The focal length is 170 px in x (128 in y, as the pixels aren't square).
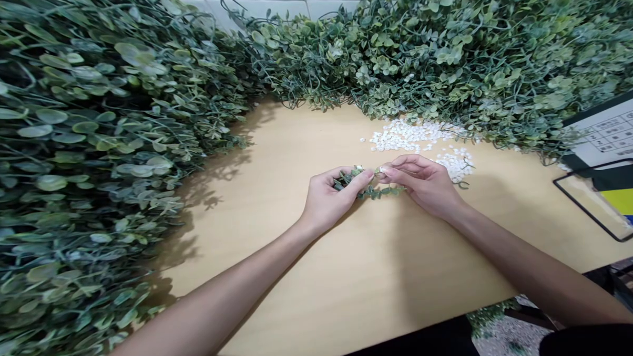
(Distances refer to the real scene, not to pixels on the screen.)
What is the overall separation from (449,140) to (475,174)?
10.3 centimetres

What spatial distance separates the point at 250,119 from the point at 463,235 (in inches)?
18.36

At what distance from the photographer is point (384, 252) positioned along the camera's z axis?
0.222 meters

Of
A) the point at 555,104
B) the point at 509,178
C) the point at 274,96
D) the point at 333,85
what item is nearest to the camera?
the point at 555,104

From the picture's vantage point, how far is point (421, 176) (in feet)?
0.739

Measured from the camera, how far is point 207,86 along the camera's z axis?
0.335 m

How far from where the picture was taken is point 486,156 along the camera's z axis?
240mm

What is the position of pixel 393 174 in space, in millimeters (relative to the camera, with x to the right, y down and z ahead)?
(104, -5, 214)

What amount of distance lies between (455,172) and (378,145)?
0.502 ft

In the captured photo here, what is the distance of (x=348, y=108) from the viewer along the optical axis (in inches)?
14.05

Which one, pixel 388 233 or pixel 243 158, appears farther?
pixel 243 158

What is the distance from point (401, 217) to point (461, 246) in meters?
0.100

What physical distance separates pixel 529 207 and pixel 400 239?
235 mm

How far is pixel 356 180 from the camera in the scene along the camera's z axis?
0.211 meters

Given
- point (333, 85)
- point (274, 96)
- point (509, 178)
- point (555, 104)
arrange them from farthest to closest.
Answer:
point (274, 96) > point (333, 85) > point (509, 178) > point (555, 104)

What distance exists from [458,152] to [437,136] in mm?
59

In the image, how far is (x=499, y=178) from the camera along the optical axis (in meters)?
0.215

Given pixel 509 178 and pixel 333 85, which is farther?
pixel 333 85

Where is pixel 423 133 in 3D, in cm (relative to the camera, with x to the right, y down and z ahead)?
(20.7, -11.6, 28.4)

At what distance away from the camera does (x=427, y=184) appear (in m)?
0.182

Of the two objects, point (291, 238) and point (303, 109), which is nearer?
point (291, 238)

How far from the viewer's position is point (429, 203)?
0.632 ft

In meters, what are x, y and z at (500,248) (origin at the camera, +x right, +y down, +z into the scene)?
(0.221, 0.119, 0.153)
